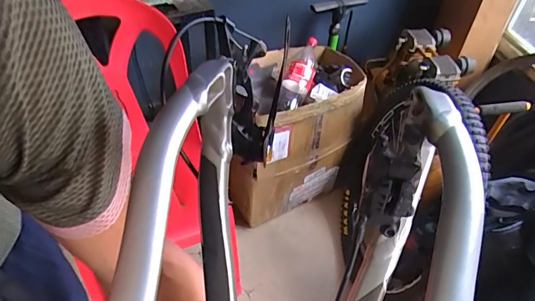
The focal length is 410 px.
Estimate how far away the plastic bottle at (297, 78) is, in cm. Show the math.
Edges: (313, 37), (277, 111)
Real size: about 27.2 cm
Size in pixels = sqrt((313 - 277)^2 + (111 - 37)^2) = 82 px
Distance from the camera = focal length * real size / size in pixels = 410 * 27.2 / 82 = 136.0 cm
